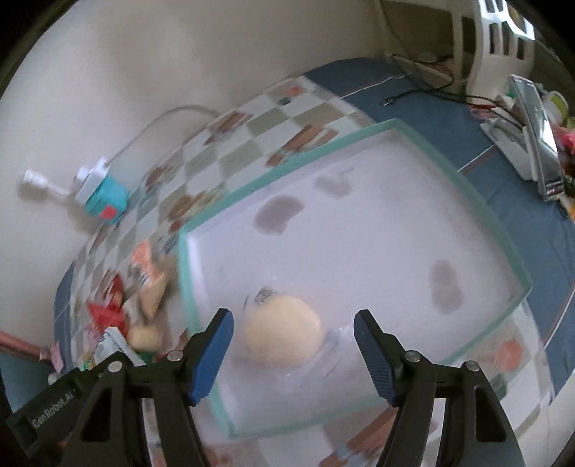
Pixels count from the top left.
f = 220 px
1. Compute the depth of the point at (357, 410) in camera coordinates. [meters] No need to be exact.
Around 0.14 meters.
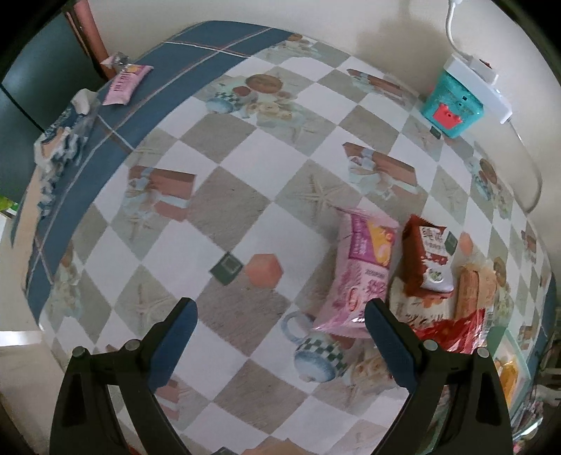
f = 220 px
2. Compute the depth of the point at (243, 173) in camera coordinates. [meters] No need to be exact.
Around 0.20 meters.
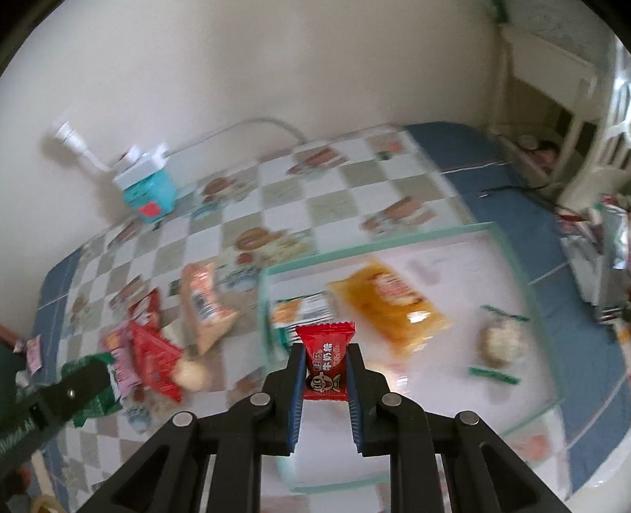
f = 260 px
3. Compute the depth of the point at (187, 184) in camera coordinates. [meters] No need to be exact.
Around 0.47 meters.
